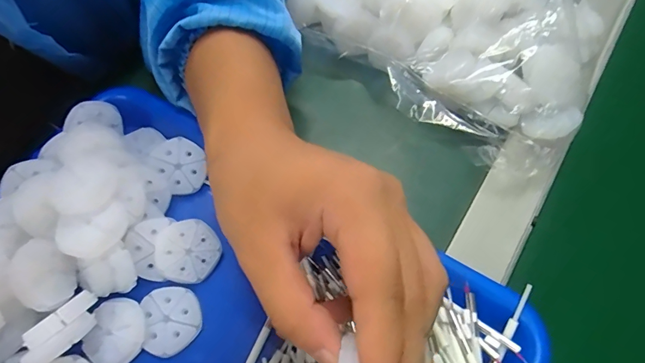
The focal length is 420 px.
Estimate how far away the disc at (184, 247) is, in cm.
25.9
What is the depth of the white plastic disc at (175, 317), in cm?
24.8
